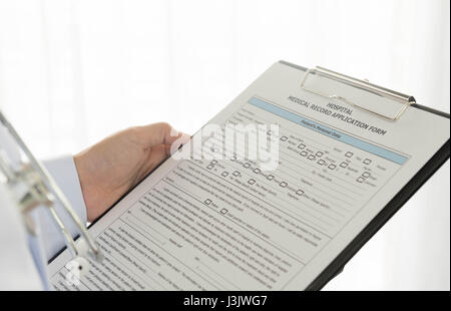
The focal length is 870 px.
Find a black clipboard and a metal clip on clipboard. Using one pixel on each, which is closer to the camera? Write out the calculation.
Black clipboard: pixel (382, 214), depth: about 77.7 cm
Metal clip on clipboard: pixel (362, 86), depth: about 86.8 cm
Compare the depths: 77.7 < 86.8
Closer to the camera: black clipboard
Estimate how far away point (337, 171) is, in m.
0.824
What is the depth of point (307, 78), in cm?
91.1
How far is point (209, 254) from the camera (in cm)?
81.2
